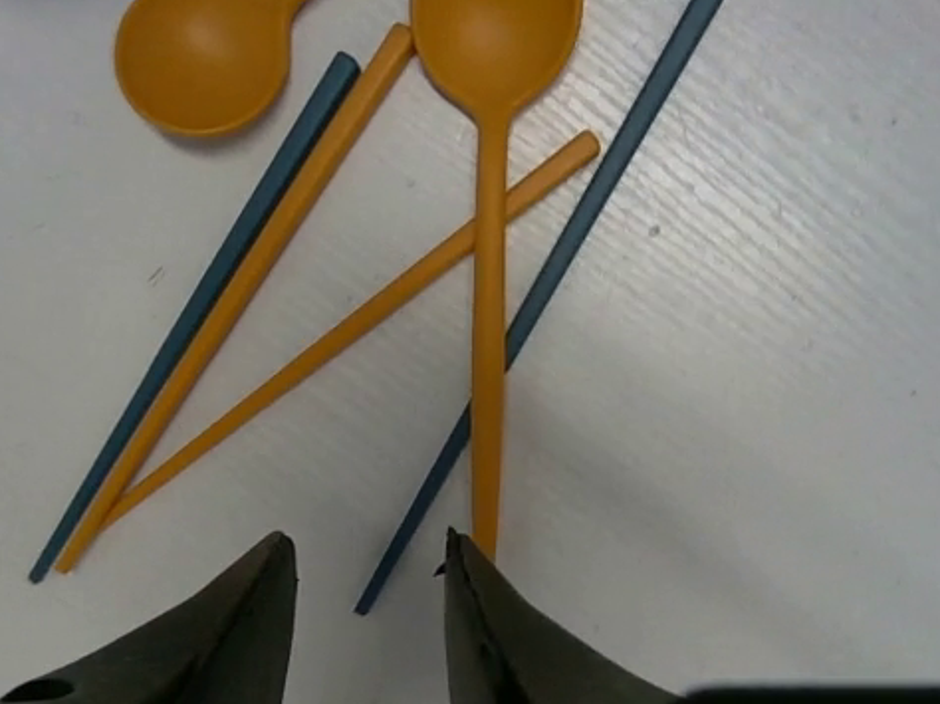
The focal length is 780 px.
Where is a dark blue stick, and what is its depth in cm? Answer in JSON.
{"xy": [342, 76], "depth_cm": 19.8}
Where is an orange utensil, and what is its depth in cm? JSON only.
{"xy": [205, 42], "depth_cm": 19.2}
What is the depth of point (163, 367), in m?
0.227
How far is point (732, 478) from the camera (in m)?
0.209
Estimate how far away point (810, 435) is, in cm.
20.3
